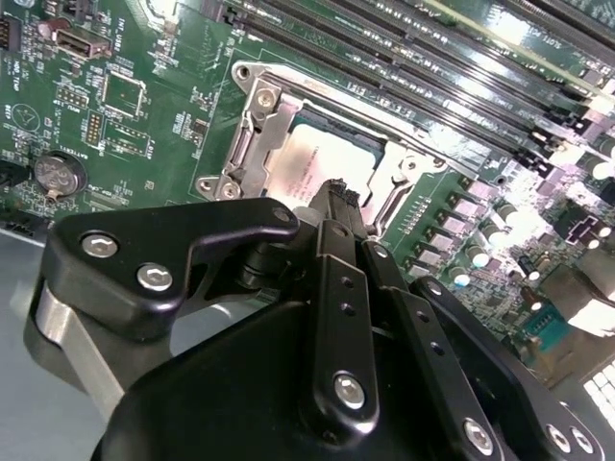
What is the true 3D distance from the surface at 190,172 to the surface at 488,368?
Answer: Approx. 0.146 metres
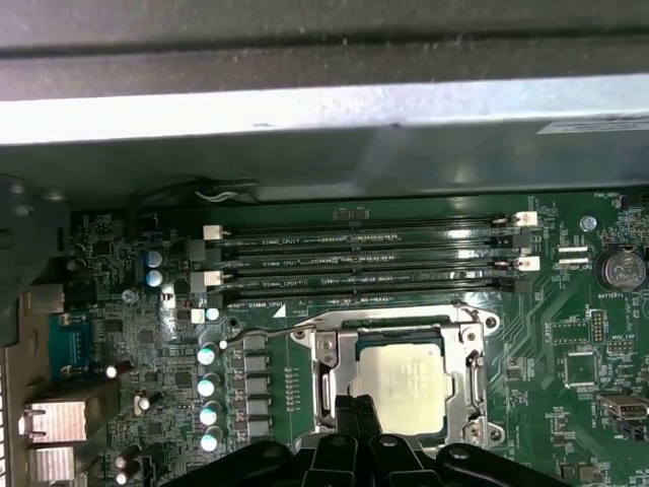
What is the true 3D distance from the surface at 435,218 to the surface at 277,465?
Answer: Approx. 0.136 metres
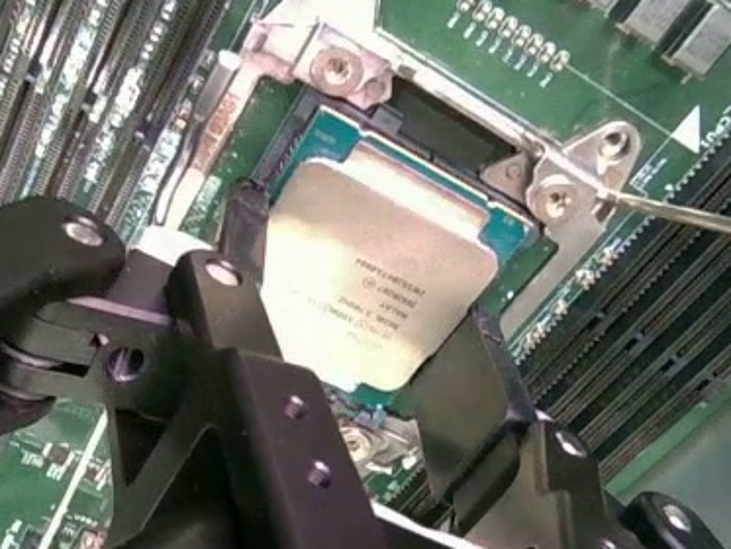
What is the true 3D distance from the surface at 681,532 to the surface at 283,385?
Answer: Approx. 0.069 metres
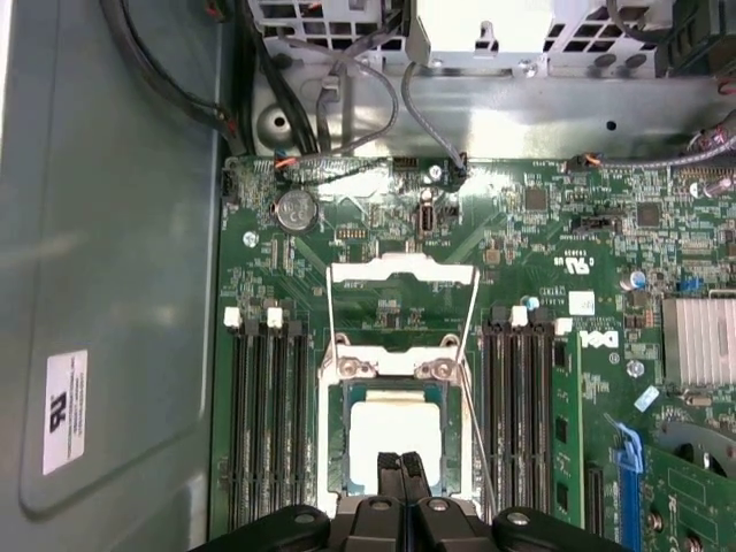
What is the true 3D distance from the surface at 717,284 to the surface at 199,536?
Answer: Approx. 0.287 metres
